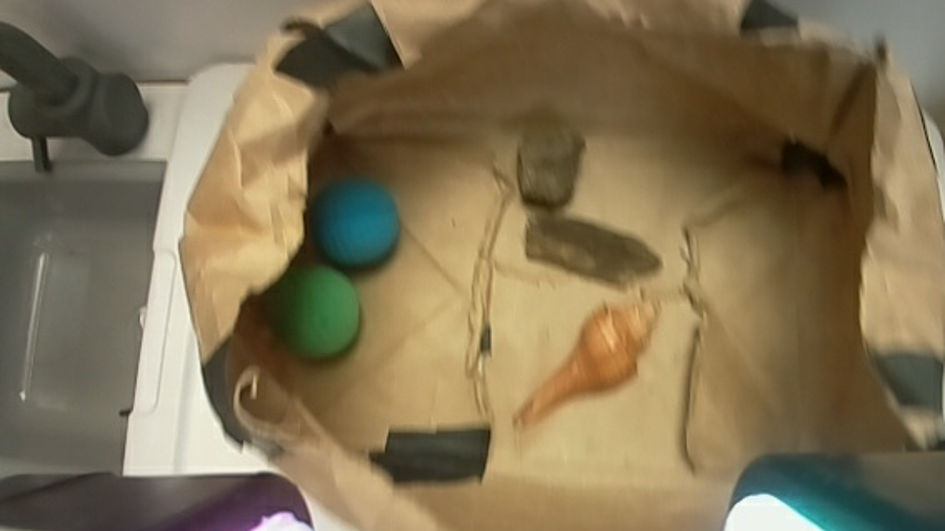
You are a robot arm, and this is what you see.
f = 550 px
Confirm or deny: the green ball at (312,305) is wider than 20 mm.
Yes.
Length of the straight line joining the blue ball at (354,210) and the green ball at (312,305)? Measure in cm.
4.7 cm.
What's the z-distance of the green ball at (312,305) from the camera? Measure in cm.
24.0 cm.
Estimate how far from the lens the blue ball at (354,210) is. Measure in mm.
248 mm.
